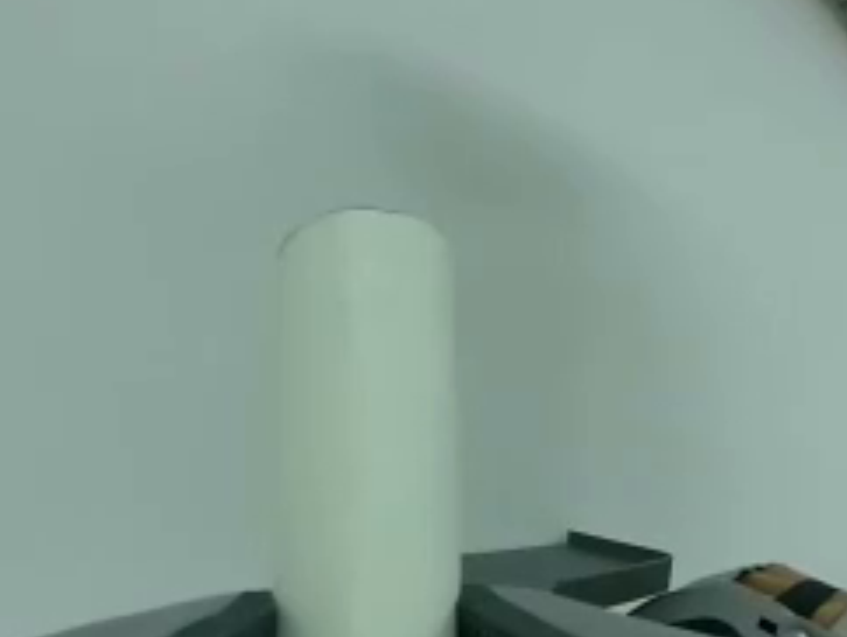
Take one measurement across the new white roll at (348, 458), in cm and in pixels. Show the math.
True size ≈ 3.6 cm
Edge pixels: (281, 458), (456, 458)
Apparent size = 456 - 281 = 175 px
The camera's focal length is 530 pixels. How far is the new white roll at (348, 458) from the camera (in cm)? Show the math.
Depth = focal length × true size / apparent size = 530 × 3.6 / 175 = 10.9 cm
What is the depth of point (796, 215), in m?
0.63
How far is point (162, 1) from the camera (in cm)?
27.3
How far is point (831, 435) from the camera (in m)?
0.62
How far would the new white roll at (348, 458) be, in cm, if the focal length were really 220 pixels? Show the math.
Depth = focal length × true size / apparent size = 220 × 3.6 / 175 = 4.5 cm
